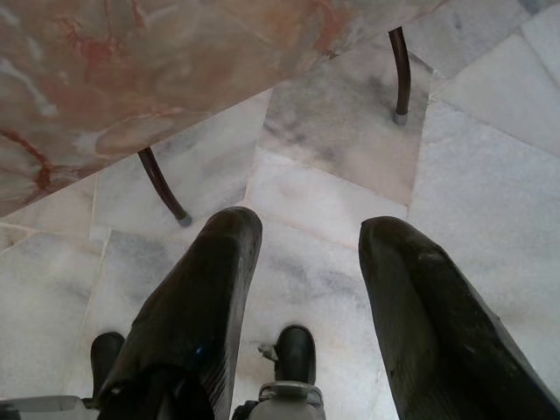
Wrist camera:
Input: How far is the spot at pixel x=56, y=157 from where the picture was taken?
Options: 16.2 inches | 4.1 inches | 8.1 inches
Output: 16.2 inches
Input: In this picture, how far from the camera is the spot at pixel x=4, y=31?
Options: 10.3 inches | 4.8 inches | 2.3 inches | 22.1 inches
Output: 10.3 inches
Input: Which of these two is further from the camera: the spot at pixel x=61, y=388, the spot at pixel x=210, y=284?
Options: the spot at pixel x=210, y=284 | the spot at pixel x=61, y=388
Output: the spot at pixel x=61, y=388
Input: Measure how far the spot at pixel x=303, y=356 and the spot at pixel x=4, y=31 are from each other.
Options: 16.4 inches | 22.9 inches
Output: 22.9 inches
Input: Report the depth value at the spot at pixel x=197, y=34.
Options: 29.2 inches | 136.4 inches | 13.5 inches | 63.2 inches
Output: 13.5 inches
